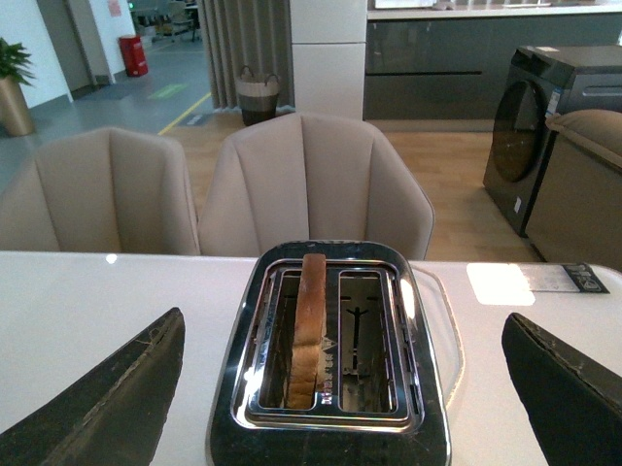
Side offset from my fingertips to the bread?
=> 0.9 cm left
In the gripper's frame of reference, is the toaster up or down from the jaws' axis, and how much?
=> 14.6 cm down
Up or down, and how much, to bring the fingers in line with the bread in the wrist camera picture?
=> 11.7 cm down
